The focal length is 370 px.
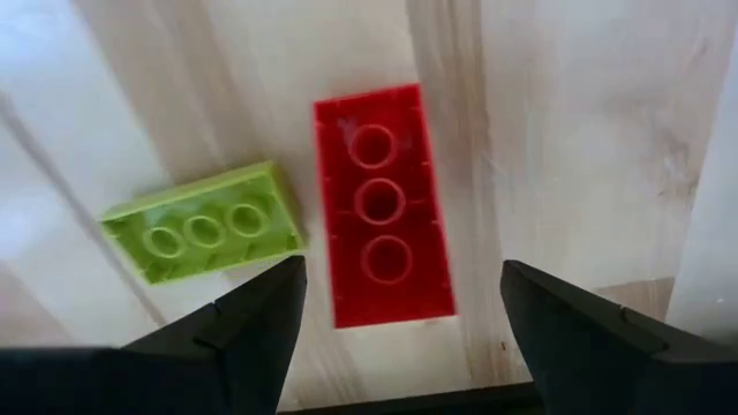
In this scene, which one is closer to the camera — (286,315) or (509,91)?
(286,315)

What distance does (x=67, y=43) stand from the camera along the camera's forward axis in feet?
0.365

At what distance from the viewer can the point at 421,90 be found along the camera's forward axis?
116 millimetres

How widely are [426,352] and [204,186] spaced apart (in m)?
0.121

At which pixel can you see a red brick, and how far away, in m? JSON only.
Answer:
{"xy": [381, 206], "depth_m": 0.106}

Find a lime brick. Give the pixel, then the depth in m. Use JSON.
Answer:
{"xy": [206, 219], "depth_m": 0.132}

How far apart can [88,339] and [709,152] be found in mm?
265

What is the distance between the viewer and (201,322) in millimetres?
67

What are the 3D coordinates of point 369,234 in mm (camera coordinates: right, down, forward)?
(0, 7, 105)

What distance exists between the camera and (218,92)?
118mm

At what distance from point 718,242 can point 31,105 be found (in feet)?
0.806

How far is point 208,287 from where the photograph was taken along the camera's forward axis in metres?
0.160

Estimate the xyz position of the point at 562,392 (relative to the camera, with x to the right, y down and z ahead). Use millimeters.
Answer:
(41, 39, 80)

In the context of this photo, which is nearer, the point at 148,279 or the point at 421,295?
the point at 421,295

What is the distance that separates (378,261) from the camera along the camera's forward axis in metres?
0.103

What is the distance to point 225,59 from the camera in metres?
0.112

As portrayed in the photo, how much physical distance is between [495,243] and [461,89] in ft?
0.199

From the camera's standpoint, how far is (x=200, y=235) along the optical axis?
13.2 centimetres
